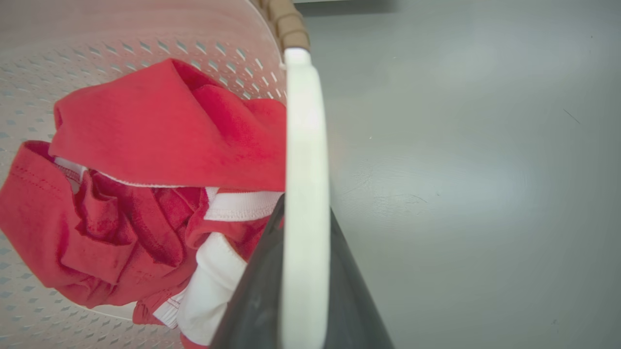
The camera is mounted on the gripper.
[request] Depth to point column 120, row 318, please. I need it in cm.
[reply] The camera is 19.5 centimetres from point column 120, row 318.
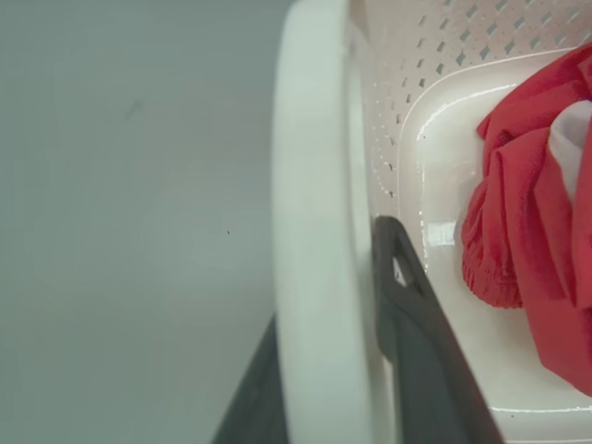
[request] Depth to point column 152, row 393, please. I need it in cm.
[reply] The camera is 26.0 centimetres from point column 152, row 393.
